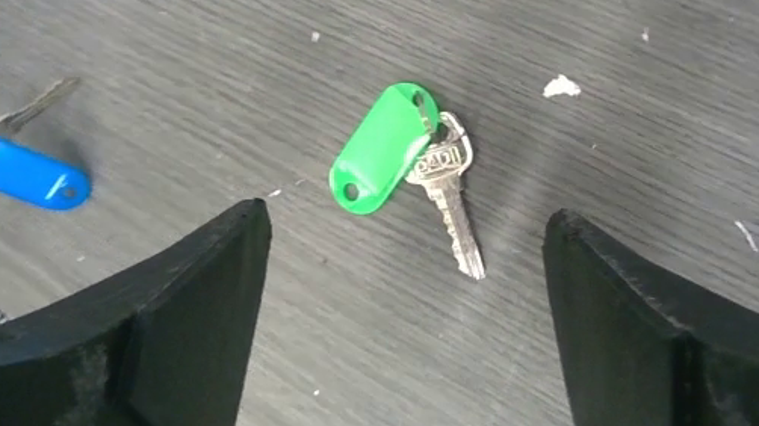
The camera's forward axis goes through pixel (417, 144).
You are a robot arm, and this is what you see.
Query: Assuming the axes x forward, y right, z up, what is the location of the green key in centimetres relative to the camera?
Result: (20.8, -1.0, 0.0)
